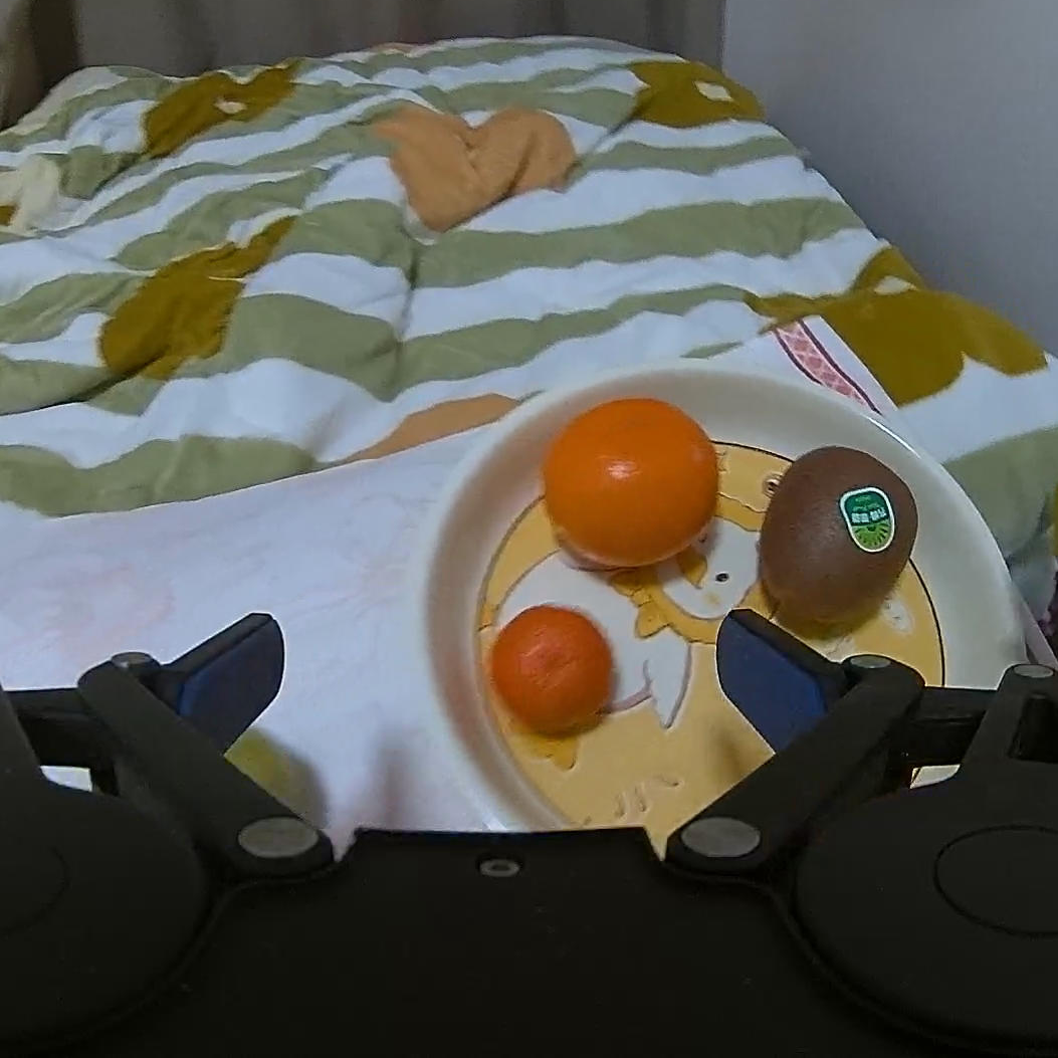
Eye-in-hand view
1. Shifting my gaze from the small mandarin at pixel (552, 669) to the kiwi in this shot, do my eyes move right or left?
Right
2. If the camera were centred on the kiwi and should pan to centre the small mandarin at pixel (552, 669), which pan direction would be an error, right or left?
Right
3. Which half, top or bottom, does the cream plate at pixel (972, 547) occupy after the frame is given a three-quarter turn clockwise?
Top
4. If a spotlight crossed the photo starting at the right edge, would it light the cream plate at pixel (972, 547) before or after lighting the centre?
Before
